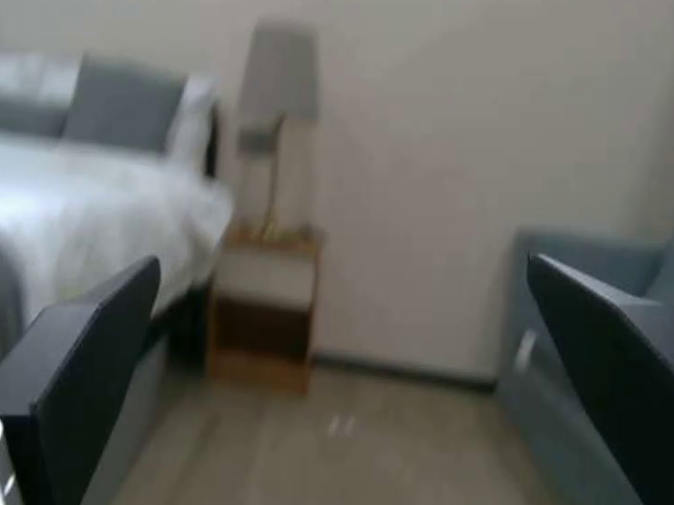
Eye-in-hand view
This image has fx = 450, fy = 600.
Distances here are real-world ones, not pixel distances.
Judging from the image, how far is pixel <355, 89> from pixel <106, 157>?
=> about 102cm
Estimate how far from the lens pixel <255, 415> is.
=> about 152cm
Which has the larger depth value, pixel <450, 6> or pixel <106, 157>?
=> pixel <450, 6>
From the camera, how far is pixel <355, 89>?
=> about 191cm
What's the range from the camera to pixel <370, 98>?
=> about 192cm
